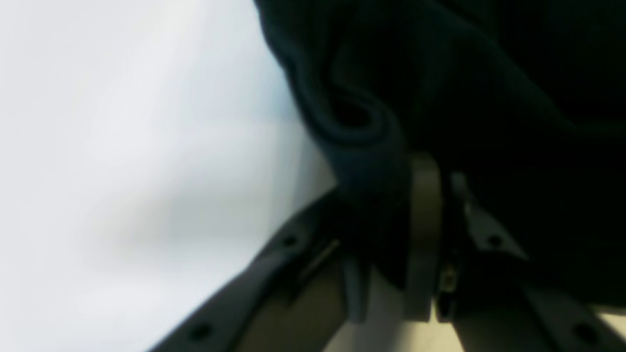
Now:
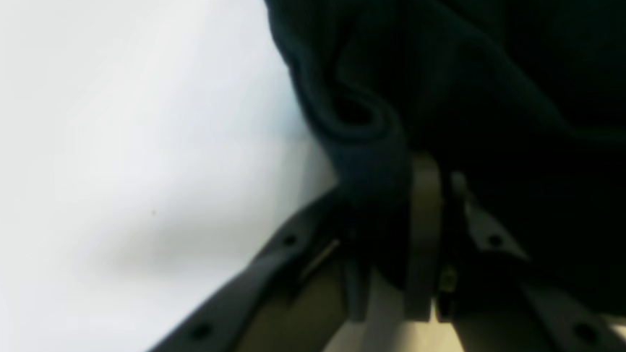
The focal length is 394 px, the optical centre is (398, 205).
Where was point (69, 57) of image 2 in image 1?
[53, 148]
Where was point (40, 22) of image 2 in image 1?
[22, 111]
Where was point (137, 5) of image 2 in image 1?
[120, 89]
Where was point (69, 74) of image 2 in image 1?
[53, 167]
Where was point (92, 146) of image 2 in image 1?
[80, 242]
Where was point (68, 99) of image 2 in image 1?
[53, 193]
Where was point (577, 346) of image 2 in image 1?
on the gripper
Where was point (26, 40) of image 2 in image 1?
[9, 132]
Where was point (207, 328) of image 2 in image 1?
on the gripper
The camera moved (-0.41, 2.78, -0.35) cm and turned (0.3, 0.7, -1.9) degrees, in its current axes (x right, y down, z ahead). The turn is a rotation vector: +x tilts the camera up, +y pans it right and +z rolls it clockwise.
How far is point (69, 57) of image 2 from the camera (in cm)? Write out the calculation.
In image 1: (53, 148)
Lens distortion: small
Corrected for the turn = (53, 148) rotated by (-0.3, -0.7, 1.9) degrees = (47, 138)
Disparity in y = 138 - 57 = 81 px
Pixels from centre = 138 - 205 = -67 px
Depth = (focal length · move down - pixels from centre · move ahead) / disparity = (394 · 2.78 - (-67) · (-0.35)) / 81 = (1095.32 - 23.45) / 81 = 1071.87 / 81 = 13.2 cm
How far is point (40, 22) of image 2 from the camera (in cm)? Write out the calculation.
In image 1: (22, 111)
Lens distortion: too large to triangulate
Depth by eye ≈ 13.3 cm
